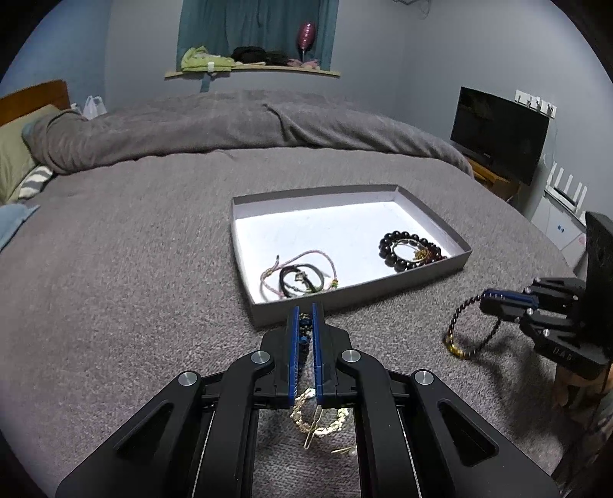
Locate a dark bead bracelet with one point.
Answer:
(410,251)

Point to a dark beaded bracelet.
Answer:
(304,329)

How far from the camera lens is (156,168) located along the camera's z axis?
486mm

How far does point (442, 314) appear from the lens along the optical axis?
0.721 ft

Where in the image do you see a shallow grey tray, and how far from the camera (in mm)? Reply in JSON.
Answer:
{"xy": [360, 293], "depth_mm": 215}

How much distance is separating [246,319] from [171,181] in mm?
389

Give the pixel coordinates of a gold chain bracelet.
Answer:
(318, 418)

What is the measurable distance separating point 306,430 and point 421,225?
34.2 centimetres

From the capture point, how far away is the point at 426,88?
1593 mm

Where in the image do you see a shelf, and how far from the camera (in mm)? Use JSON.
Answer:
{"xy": [253, 67], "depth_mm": 1584}

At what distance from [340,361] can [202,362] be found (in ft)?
0.480

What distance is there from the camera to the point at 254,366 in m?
0.074

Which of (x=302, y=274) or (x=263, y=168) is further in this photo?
(x=263, y=168)

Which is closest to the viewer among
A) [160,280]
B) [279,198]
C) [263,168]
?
[160,280]

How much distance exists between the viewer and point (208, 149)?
1.940 ft

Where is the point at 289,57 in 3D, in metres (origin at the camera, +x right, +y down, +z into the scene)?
(-0.189, -2.193, 1.967)

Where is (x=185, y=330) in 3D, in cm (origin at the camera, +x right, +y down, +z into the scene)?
(-11.2, 7.1, 18.9)

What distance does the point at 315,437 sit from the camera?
0.128 m

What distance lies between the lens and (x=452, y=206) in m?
0.439

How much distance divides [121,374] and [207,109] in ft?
2.807

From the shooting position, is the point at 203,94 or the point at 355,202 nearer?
the point at 355,202

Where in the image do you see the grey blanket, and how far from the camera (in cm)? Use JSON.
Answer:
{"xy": [134, 269], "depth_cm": 23.7}

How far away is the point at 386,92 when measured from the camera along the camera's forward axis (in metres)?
1.983
